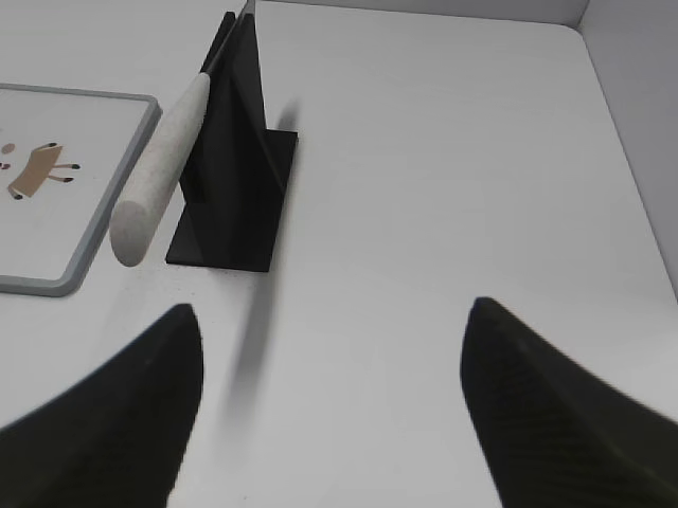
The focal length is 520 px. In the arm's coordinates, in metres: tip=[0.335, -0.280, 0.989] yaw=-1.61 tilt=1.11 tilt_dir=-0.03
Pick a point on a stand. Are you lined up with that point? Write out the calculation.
Stand: pixel (233, 180)
Where the gripper would land if lowered vertically: below the image
Gap right in the image ≈ -0.071 m
Gap up in the image ≈ 0.213 m
Image right, in the arm's axes = (cos(yaw), sin(yaw)) = (cos(-1.61), sin(-1.61)) = (-0.039, -0.999)
Image up, in the arm's axes = (-sin(yaw), cos(yaw)) = (0.999, -0.039)
Move = gap right × image right + gap up × image up = -0.071 × (-0.039, -0.999) + 0.213 × (0.999, -0.039) = (0.216, 0.063) m
New position = tip + move = (0.335, -0.280) + (0.216, 0.063) = (0.551, -0.217) m
Distance to move = √(0.216² + 0.063²) = 0.225 m
Lined up (within 0.02 m)? 0.225 ≥ 0.02, so no
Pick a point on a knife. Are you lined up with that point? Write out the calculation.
Knife: pixel (158, 174)
Where the gripper would land if lowered vertically: below the image
Gap right in the image ≈ -0.083 m
Gap up in the image ≈ 0.125 m
Image right, in the arm's axes = (cos(yaw), sin(yaw)) = (cos(-1.61), sin(-1.61)) = (-0.039, -0.999)
Image up, in the arm's axes = (-sin(yaw), cos(yaw)) = (0.999, -0.039)
Move = gap right × image right + gap up × image up = -0.083 × (-0.039, -0.999) + 0.125 × (0.999, -0.039) = (0.128, 0.078) m
New position = tip + move = (0.335, -0.280) + (0.128, 0.078) = (0.463, -0.202) m
Distance to move = √(0.128² + 0.078²) = 0.150 m
Lined up (within 0.02 m)? 0.150 ≥ 0.02, so no
